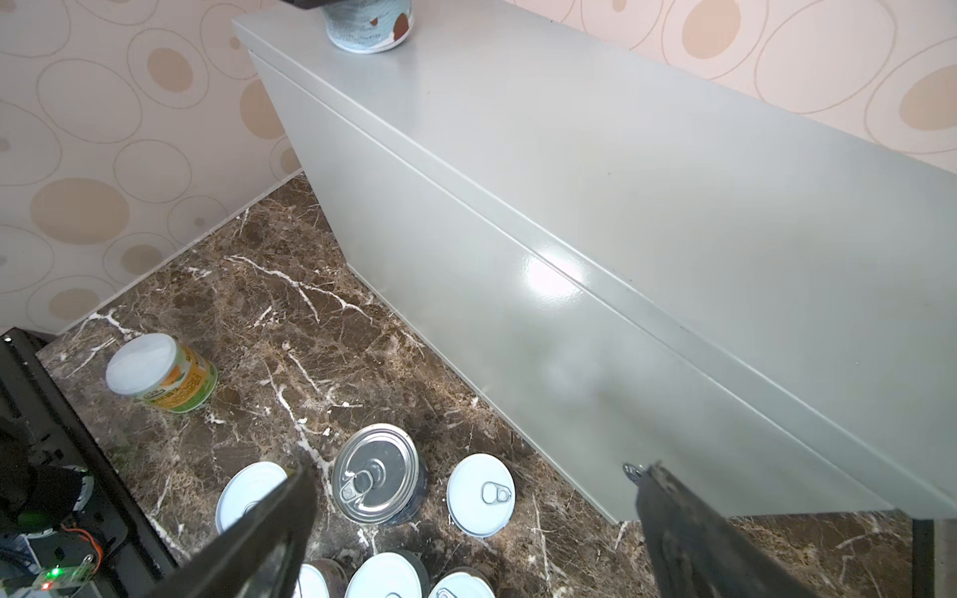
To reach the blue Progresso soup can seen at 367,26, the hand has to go left.
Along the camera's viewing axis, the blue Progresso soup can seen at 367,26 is 26cm out.
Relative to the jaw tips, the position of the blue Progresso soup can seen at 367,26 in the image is higher.
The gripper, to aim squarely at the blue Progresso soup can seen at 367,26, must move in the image up.
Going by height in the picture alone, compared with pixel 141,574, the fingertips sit higher.
